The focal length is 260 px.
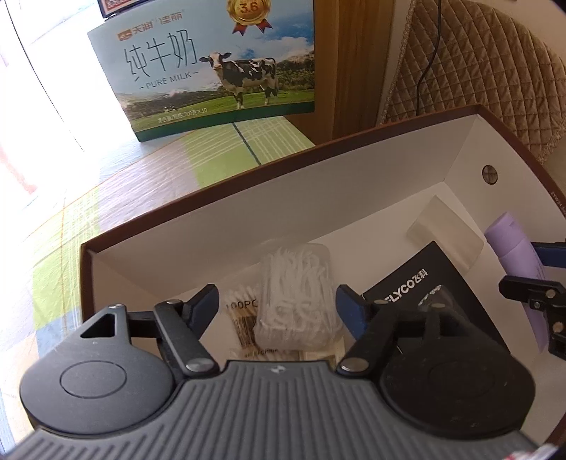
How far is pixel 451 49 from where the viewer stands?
375mm

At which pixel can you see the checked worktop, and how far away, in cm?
(117, 197), 30.9 cm

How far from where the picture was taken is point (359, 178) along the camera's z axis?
0.19 meters

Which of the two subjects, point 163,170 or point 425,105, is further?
point 425,105

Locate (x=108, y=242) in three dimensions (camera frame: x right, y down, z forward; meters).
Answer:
(-0.106, 0.011, 0.140)

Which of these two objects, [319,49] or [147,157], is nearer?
[147,157]

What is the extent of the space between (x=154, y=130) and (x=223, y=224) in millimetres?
272

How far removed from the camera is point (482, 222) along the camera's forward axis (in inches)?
8.99

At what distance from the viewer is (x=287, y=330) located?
0.533 feet

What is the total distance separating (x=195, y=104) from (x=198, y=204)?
241mm

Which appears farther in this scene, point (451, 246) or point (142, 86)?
point (142, 86)

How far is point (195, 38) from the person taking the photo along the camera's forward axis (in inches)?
9.48

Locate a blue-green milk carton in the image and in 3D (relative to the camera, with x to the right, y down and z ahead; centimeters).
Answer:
(212, 67), at (-8.1, -19.5, 27.8)

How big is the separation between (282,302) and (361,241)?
0.11m

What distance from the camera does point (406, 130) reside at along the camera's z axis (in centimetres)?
16.7

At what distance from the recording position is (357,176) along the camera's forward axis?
18.8 centimetres

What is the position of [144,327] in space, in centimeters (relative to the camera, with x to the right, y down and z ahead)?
(-5.0, 3.9, 8.6)

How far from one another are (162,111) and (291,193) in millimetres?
268

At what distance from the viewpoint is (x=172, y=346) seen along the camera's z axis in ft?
0.22
